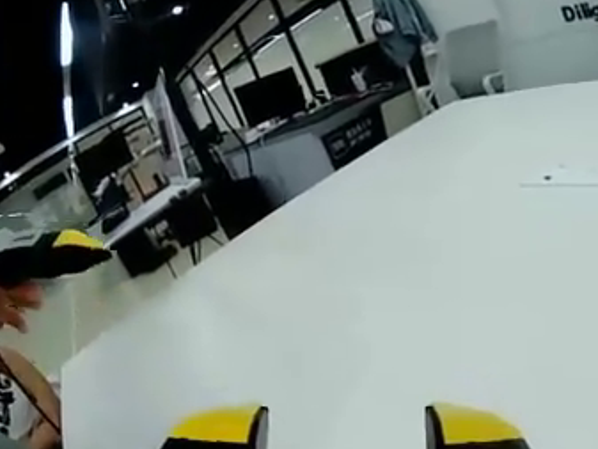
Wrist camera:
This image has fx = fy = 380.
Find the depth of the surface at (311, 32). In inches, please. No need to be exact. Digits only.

152

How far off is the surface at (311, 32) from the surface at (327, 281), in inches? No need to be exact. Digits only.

163

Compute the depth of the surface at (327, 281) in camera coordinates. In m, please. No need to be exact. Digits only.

0.39

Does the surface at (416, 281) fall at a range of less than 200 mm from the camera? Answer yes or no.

no

